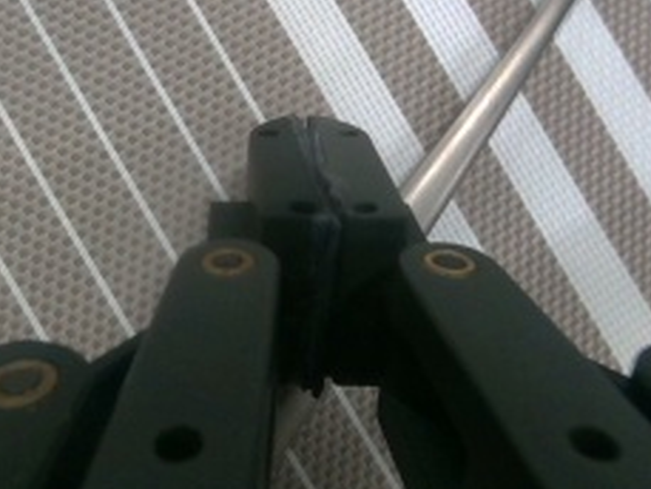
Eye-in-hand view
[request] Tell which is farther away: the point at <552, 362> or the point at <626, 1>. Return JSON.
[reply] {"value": "point at <626, 1>"}
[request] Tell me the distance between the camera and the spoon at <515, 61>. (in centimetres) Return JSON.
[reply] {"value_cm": 11.7}
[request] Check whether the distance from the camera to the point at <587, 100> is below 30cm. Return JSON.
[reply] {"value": true}
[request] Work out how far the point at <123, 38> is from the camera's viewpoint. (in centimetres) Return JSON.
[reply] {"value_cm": 10.2}
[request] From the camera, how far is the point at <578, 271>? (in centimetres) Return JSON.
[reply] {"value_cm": 11.8}
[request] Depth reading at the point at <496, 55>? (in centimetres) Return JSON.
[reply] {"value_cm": 11.7}
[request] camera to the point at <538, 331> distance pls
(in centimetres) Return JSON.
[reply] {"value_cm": 6.7}
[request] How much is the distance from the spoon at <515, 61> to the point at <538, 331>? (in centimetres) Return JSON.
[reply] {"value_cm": 6.8}
